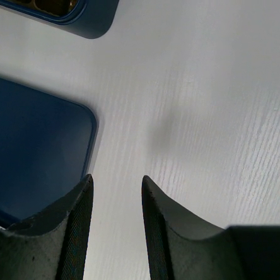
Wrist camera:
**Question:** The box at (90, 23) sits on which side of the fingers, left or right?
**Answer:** Left for the box at (90, 23).

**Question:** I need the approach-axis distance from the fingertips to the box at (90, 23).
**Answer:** 0.128 m ahead.

